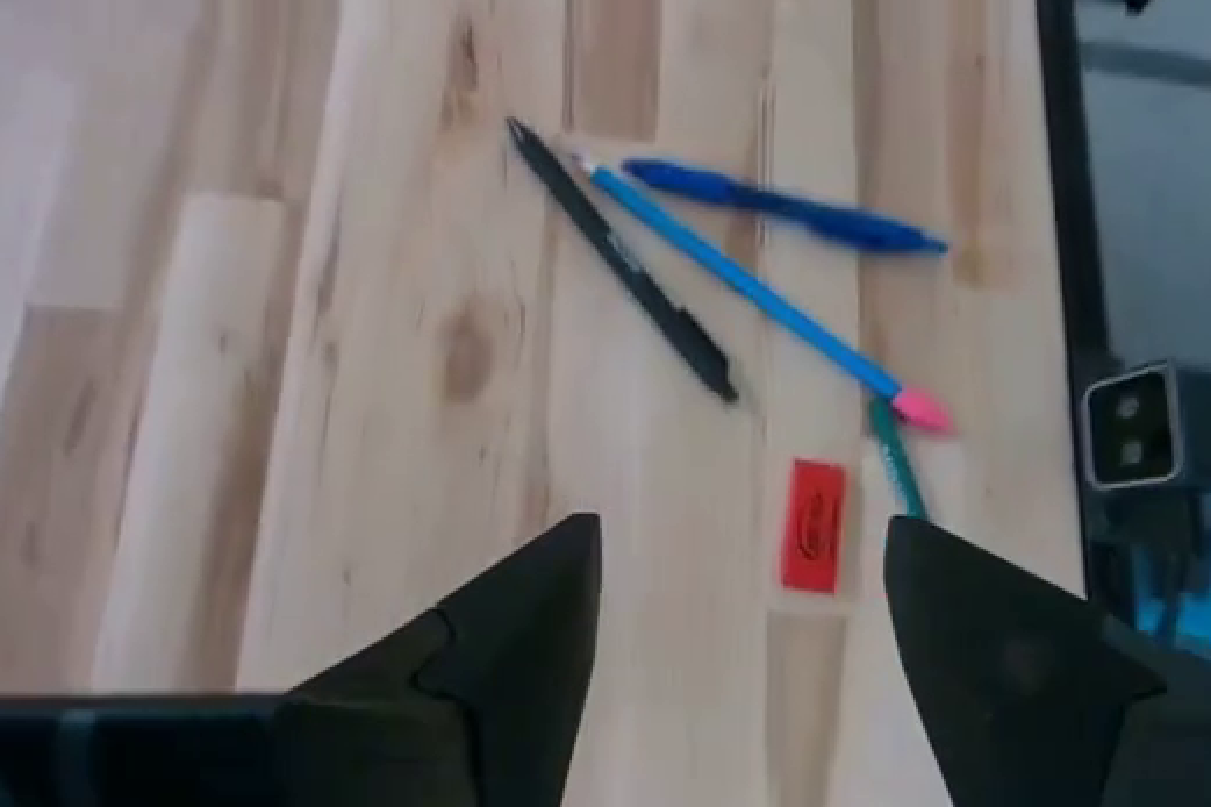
1. Which side of the red eraser needs a block so the black pen at (x=626, y=259) can't slide sideways into it, left or right, from the camera's view?
[A] right
[B] left
B
2. If the robot finishes with the black pen at (x=626, y=259) and moves on to the red eraser, is its sideways motion in the image to the left or right?
[A] left
[B] right
B
